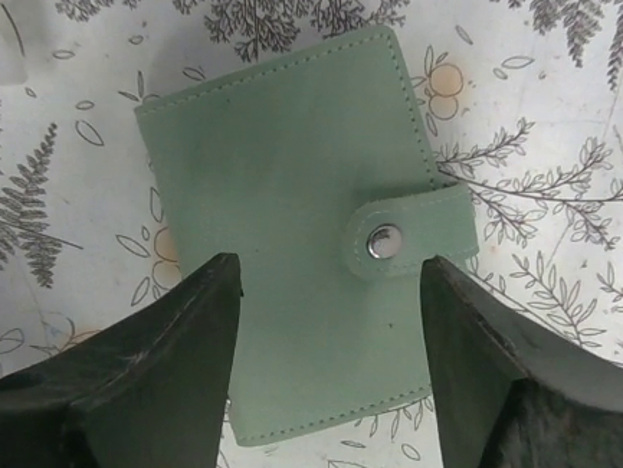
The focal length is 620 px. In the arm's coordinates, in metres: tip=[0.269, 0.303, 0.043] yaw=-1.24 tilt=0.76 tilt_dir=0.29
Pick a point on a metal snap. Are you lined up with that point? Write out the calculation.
Metal snap: pixel (383, 244)
Going straight down, the gripper lands at: (327, 251)
Error right in the picture ≈ 0.016 m
Error up in the picture ≈ 0.002 m
Picture right, in the arm's axes = (cos(yaw), sin(yaw)) = (cos(-1.24), sin(-1.24)) = (0.325, -0.946)
Picture up, in the arm's axes = (-sin(yaw), cos(yaw)) = (0.946, 0.325)
Move = error right × picture right + error up × picture up = 0.016 × (0.325, -0.946) + 0.002 × (0.946, 0.325) = (0.007, -0.014) m
New position = tip + move = (0.269, 0.303) + (0.007, -0.014) = (0.276, 0.289) m
Length of the move = √(0.007² + (-0.014)²) = 0.016 m
Lined up (within 0.02 m)? 0.016 < 0.02, so yes
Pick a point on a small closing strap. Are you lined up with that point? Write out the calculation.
Small closing strap: pixel (430, 216)
Going straight down, the gripper lands at: (327, 251)
Error right in the picture ≈ 0.029 m
Error up in the picture ≈ 0.009 m
Picture right, in the arm's axes = (cos(yaw), sin(yaw)) = (cos(-1.24), sin(-1.24)) = (0.325, -0.946)
Picture up, in the arm's axes = (-sin(yaw), cos(yaw)) = (0.946, 0.325)
Move = error right × picture right + error up × picture up = 0.029 × (0.325, -0.946) + 0.009 × (0.946, 0.325) = (0.018, -0.025) m
New position = tip + move = (0.269, 0.303) + (0.018, -0.025) = (0.287, 0.278) m
Length of the move = √(0.018² + (-0.025)²) = 0.031 m
Lined up (within 0.02 m)? 0.031 ≥ 0.02, so no
